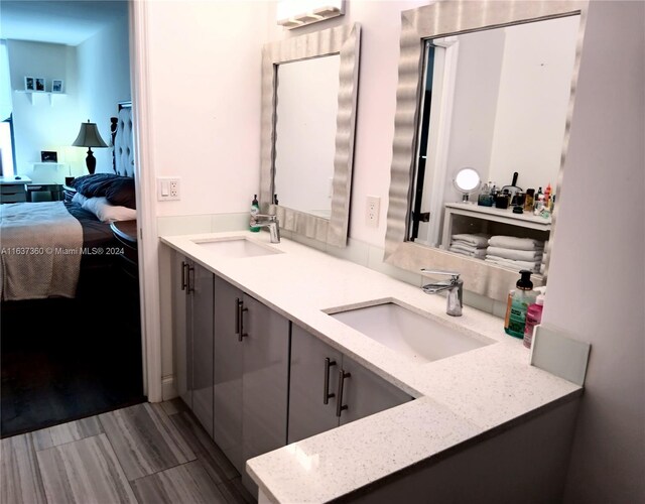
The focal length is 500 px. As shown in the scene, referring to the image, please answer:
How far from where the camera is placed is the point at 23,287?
11.6 ft

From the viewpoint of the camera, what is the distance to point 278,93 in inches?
100

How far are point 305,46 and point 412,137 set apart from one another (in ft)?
2.72

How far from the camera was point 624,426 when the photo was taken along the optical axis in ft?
3.50

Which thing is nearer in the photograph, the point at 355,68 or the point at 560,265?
the point at 560,265

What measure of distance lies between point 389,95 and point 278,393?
119 centimetres

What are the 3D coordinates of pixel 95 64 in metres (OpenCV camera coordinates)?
(-2.69, -2.22, 5.91)

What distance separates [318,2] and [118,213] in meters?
2.68

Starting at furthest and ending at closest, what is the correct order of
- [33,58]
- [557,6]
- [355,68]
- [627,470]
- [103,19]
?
[33,58], [103,19], [355,68], [557,6], [627,470]

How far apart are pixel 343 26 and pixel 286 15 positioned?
38 cm

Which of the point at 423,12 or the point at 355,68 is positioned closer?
the point at 423,12

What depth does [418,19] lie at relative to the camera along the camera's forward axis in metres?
1.73

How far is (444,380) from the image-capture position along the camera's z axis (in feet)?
3.73

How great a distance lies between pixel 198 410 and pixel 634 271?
77.2 inches

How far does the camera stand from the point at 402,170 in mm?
1880

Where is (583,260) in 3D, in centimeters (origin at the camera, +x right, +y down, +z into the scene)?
(57, 2, 109)

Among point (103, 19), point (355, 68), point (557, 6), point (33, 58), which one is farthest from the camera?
point (33, 58)

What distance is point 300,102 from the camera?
2.44 meters

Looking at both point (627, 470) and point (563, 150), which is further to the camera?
point (563, 150)

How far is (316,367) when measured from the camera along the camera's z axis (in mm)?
1446

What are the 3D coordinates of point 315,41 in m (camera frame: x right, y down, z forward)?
(-0.03, -0.95, 2.26)

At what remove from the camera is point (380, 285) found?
187 centimetres

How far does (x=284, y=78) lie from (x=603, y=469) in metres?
2.10
